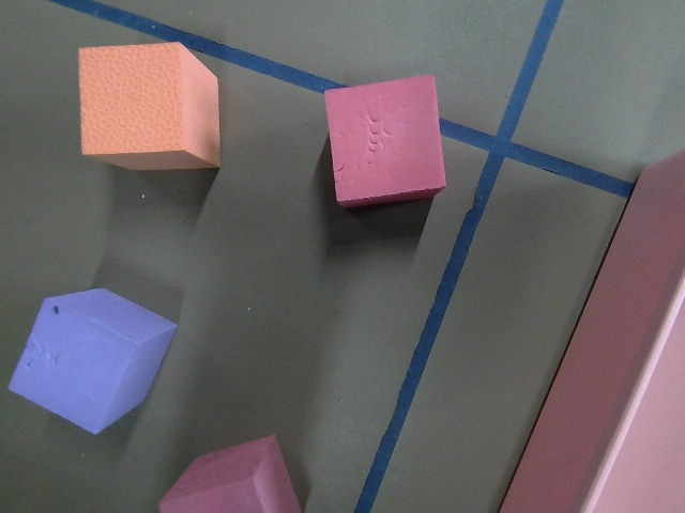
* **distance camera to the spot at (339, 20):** 0.324 meters
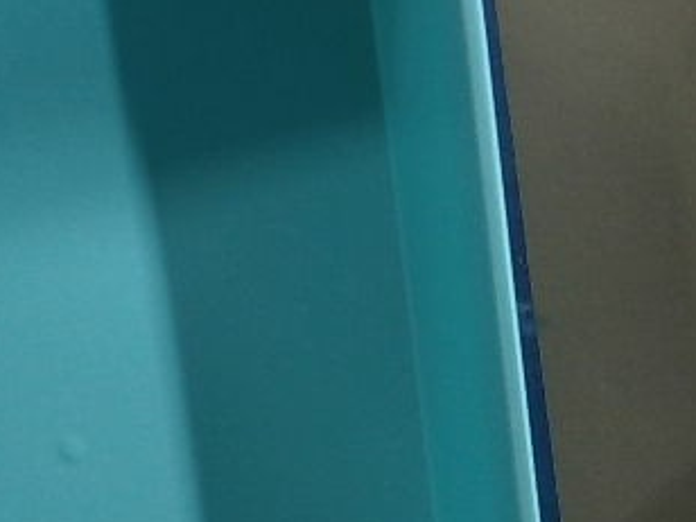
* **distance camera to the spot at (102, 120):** 0.314 meters
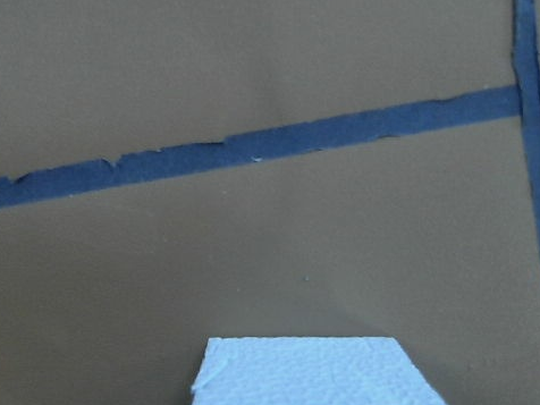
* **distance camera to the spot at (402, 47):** 0.165 meters
